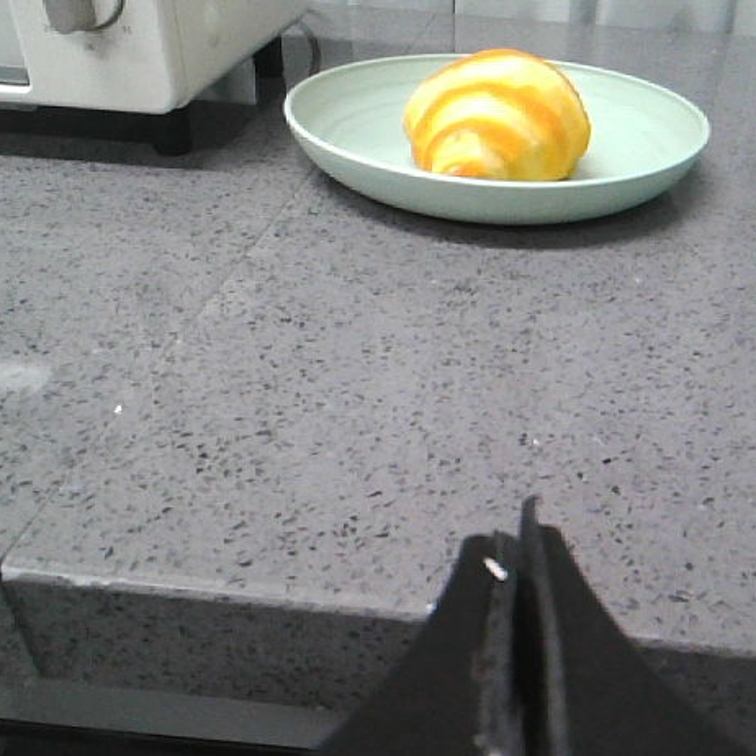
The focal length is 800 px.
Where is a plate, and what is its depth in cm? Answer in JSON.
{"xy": [652, 135], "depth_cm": 40.5}
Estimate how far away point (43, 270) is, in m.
0.28
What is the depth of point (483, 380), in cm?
24.4
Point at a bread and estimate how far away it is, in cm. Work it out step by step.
Pixel: (498, 115)
Edges: (405, 110), (588, 118)
Apparent size = √((588 - 405)² + (118 - 110)²) = 183 px
Physical size ≈ 8.0 cm
Depth = focal length × physical size / apparent size = 800 × 8.0 / 183 = 35.0 cm
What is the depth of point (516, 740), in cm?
10.1
